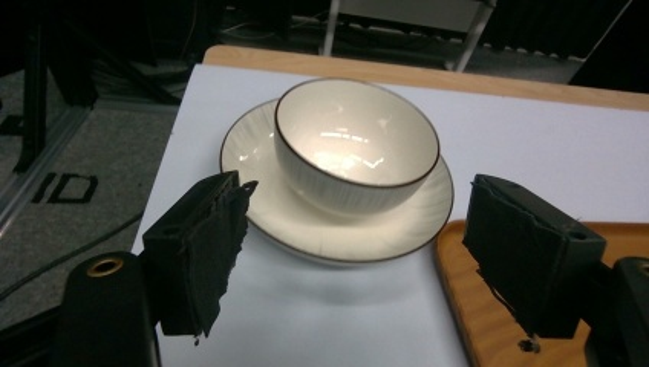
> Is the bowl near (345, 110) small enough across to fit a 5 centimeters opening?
no
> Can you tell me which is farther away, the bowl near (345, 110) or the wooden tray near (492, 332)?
the bowl
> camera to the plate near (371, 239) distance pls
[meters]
approximately 0.242 meters
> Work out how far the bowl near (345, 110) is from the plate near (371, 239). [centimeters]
approximately 10.6 centimeters
